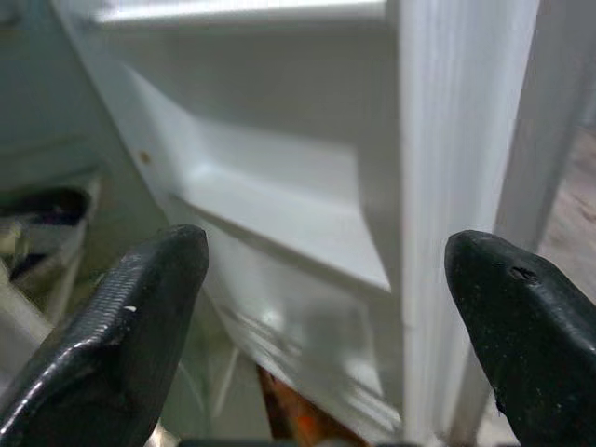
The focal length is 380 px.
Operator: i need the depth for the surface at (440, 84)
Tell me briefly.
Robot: 200mm or so.
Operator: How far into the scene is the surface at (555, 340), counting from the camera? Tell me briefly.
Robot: I'd estimate 62mm.
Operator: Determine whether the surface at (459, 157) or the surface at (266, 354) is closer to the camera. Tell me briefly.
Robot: The surface at (459, 157), by the look of it.
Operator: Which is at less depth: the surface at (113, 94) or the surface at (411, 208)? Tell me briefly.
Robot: It's the surface at (411, 208).
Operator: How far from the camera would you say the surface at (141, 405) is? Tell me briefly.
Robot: Looks like 67mm.
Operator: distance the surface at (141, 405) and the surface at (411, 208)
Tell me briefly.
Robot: 208mm or so.
